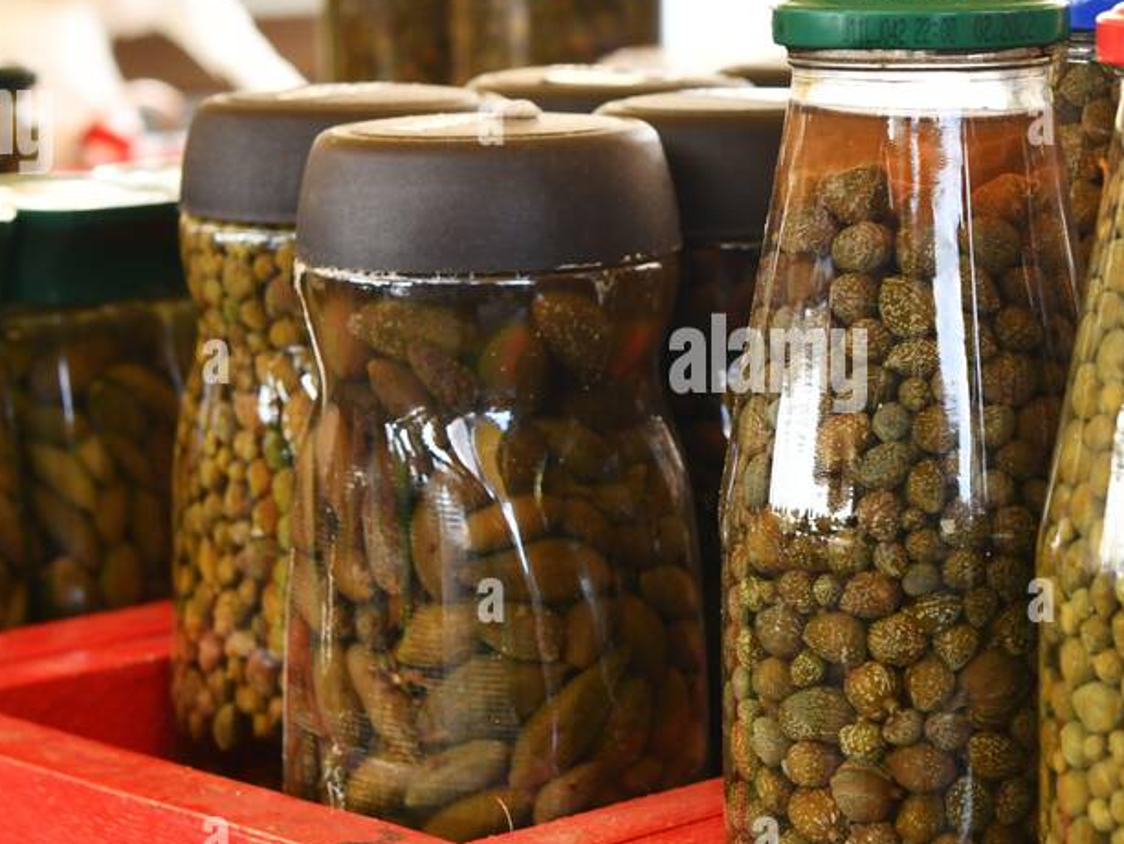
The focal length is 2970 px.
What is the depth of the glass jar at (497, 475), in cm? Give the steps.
Edge pixels: (497, 107), (497, 834)
Real size ≈ 24.3 cm
Apparent size = 834 - 107 = 727 px
Depth = focal length · real size / apparent size = 2970 · 24.3 / 727 = 99.3 cm
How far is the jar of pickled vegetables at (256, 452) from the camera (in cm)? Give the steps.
Edge pixels: (396, 83), (190, 747)
Real size ≈ 26.7 cm
Apparent size = √((396 - 190)² + (747 - 83)²) = 695 px
Depth = focal length · real size / apparent size = 2970 · 26.7 / 695 = 114.1 cm
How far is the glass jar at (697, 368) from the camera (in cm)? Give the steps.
Edge pixels: (612, 103), (717, 633)
Real size ≈ 19.9 cm
Apparent size = √((717 - 612)² + (633 - 103)²) = 540 px
Depth = focal length · real size / apparent size = 2970 · 19.9 / 540 = 109.4 cm
